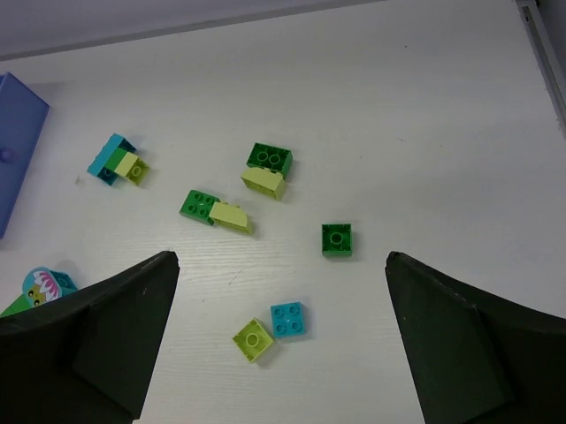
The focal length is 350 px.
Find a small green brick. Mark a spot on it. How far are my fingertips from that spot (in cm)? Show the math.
Where the fingertips would meet: pixel (280, 259), depth ≈ 14.9 cm
Small green brick: pixel (197, 205), depth ≈ 41.5 cm
Forward = object depth - fingertip depth = 41.5 - 14.9 = 26.6 cm
Right of the fingertips ≈ -9.8 cm
Down from the fingertips ≈ -2.7 cm
Straight-line distance = √(forward² + right² + down²) = √(26.6² + (-9.8)² + (-2.7)²) = 28.5 cm
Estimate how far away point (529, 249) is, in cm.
35.1
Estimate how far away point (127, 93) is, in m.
0.528
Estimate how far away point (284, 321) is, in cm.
35.1
